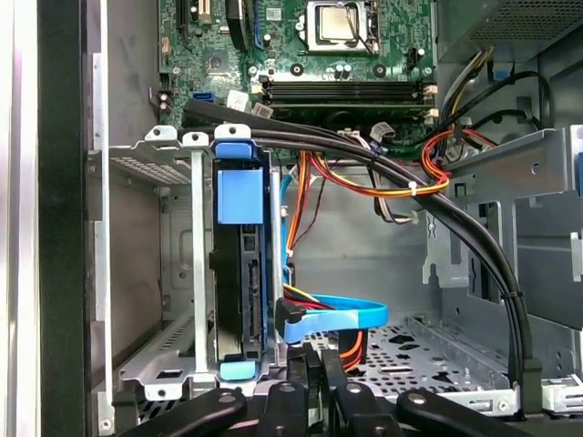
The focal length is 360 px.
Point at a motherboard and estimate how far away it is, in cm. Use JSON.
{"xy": [329, 64], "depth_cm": 31.9}
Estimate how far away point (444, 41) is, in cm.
32.4
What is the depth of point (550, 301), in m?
0.20
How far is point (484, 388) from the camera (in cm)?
18.9
